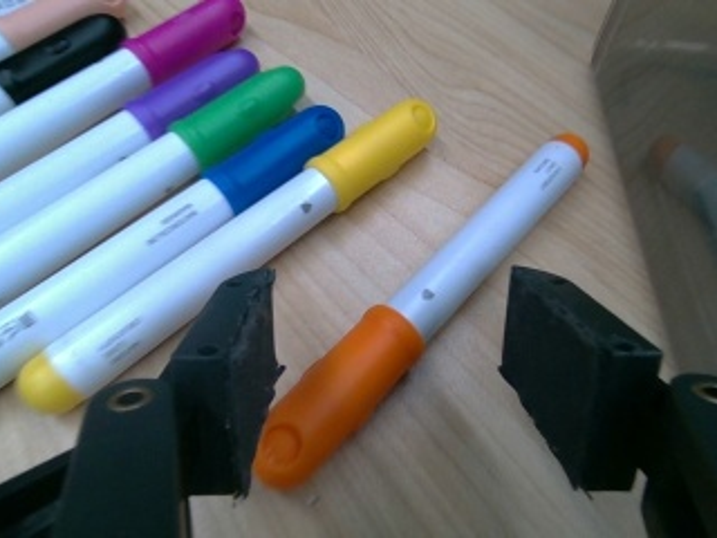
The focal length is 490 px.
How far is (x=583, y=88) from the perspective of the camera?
185 millimetres

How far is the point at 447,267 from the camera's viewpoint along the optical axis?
5.13 inches

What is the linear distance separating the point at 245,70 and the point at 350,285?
0.081 meters

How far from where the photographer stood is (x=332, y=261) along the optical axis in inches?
5.54

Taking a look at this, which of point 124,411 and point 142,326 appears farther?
point 142,326

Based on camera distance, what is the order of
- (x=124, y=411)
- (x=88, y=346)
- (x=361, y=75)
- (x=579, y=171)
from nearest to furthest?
(x=124, y=411)
(x=88, y=346)
(x=579, y=171)
(x=361, y=75)

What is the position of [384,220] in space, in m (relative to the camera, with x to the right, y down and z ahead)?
(0.008, -0.015, 0.149)

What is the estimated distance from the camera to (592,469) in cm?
7.3

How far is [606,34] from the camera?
196mm

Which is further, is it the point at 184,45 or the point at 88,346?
the point at 184,45

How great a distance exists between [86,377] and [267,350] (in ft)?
0.169

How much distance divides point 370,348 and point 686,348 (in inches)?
3.53

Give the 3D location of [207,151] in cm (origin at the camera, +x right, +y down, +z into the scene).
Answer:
(-4.4, -3.4, 14.1)

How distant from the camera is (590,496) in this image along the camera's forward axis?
0.375ft

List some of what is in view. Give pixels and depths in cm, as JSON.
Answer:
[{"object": "orange marker", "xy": [435, 303], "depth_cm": 12.6}]

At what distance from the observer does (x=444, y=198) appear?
6.09 inches

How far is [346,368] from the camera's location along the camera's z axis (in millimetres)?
111

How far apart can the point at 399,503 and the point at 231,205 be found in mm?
87
